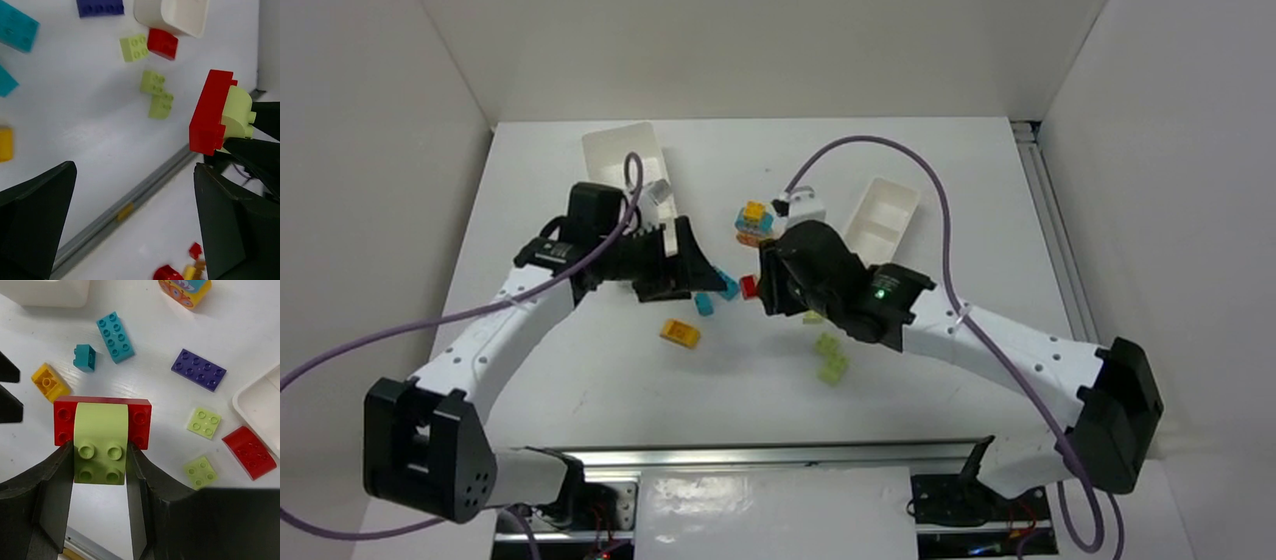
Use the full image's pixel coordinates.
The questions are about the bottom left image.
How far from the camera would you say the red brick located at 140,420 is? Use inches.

5.8 in or so.

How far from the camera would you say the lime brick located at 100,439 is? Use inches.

5.2 in or so.

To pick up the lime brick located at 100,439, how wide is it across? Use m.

About 0.030 m, judging by the image.

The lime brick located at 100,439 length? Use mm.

close to 49 mm

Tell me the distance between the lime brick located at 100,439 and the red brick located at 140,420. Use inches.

Somewhere around 1.2 in.

